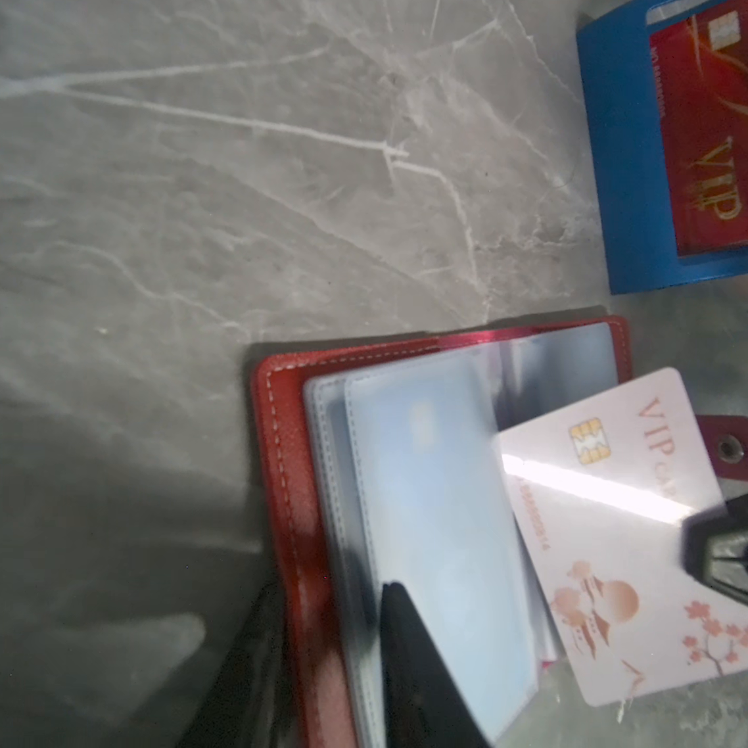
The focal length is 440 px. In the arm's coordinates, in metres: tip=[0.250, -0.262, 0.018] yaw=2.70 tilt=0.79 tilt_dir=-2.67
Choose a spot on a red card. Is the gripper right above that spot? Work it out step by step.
Red card: pixel (747, 116)
Spot straight below the gripper: (330, 609)
Offset right in the image ≈ 0.162 m
Offset up in the image ≈ 0.143 m
Image right, in the arm's axes = (cos(yaw), sin(yaw)) = (cos(2.70), sin(2.70)) = (-0.904, 0.427)
Image up, in the arm's axes = (-sin(yaw), cos(yaw)) = (-0.427, -0.904)
Move = offset right × image right + offset up × image up = 0.162 × (-0.904, 0.427) + 0.143 × (-0.427, -0.904) = (-0.208, -0.060) m
New position = tip + move = (0.250, -0.262) + (-0.208, -0.060) = (0.042, -0.322) m
Length of the move = √((-0.208)² + (-0.060)²) = 0.216 m
Lined up (within 0.02 m)? 0.216 ≥ 0.02, so no
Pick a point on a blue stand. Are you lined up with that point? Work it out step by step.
Blue stand: pixel (617, 163)
Spot straight below the gripper: (330, 609)
Offset right in the image ≈ 0.134 m
Offset up in the image ≈ 0.133 m
Image right, in the arm's axes = (cos(yaw), sin(yaw)) = (cos(2.70), sin(2.70)) = (-0.904, 0.427)
Image up, in the arm's axes = (-sin(yaw), cos(yaw)) = (-0.427, -0.904)
Move = offset right × image right + offset up × image up = 0.134 × (-0.904, 0.427) + 0.133 × (-0.427, -0.904) = (-0.178, -0.063) m
New position = tip + move = (0.250, -0.262) + (-0.178, -0.063) = (0.072, -0.325) m
Length of the move = √((-0.178)² + (-0.063)²) = 0.189 m
Lined up (within 0.02 m)? 0.189 ≥ 0.02, so no
